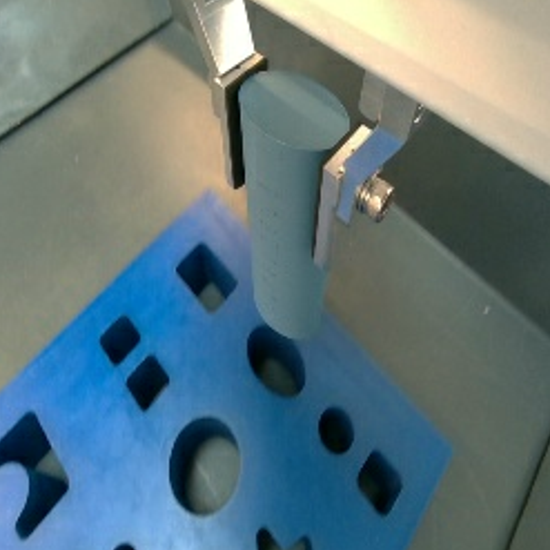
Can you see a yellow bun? no
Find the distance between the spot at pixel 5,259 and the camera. roughly 31.1 cm
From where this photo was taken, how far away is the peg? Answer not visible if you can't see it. roughly 13.3 cm
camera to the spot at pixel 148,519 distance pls roughly 19.2 cm
